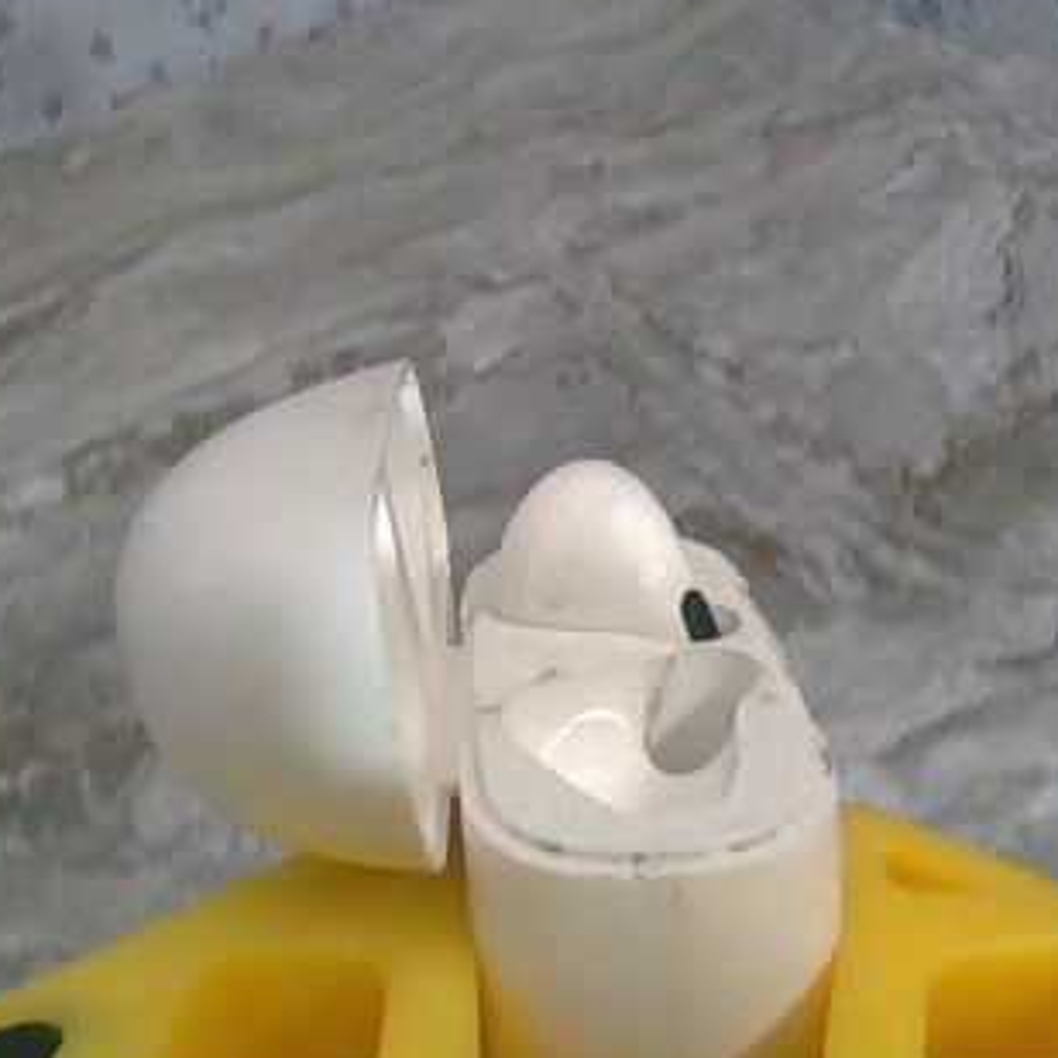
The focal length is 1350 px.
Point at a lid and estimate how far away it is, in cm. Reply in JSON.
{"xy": [286, 558], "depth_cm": 6.8}
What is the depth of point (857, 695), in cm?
30.8
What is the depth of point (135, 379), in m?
0.399
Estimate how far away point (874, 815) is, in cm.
8.3
